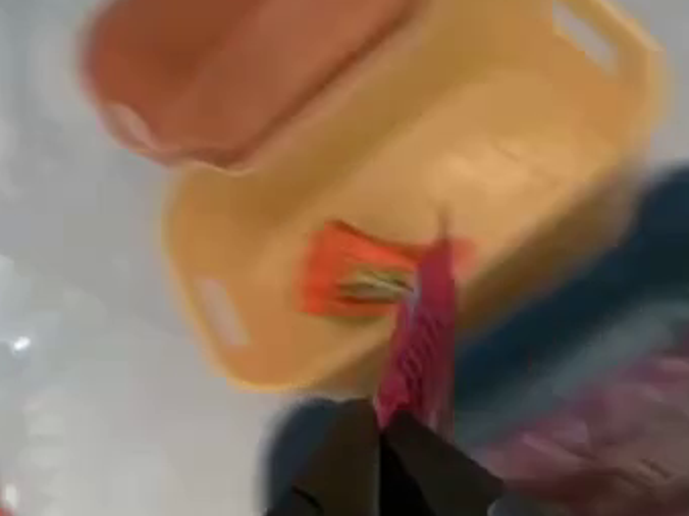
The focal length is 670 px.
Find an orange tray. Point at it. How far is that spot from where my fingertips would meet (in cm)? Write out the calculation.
Where the fingertips would meet: pixel (386, 432), depth ~ 10.9 cm
Orange tray: pixel (494, 115), depth ~ 25.1 cm
Ahead = object depth - fingertip depth = 25.1 - 10.9 = 14.2 cm
Right of the fingertips ~ 5.5 cm
Down from the fingertips ~ -9.6 cm
Distance = sqrt(ahead**2 + right**2 + down**2) = sqrt(14.2**2 + 5.5**2 + (-9.6)**2) = 18.0 cm
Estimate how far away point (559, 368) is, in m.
0.212
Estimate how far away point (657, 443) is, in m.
0.185
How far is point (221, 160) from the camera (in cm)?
25.3
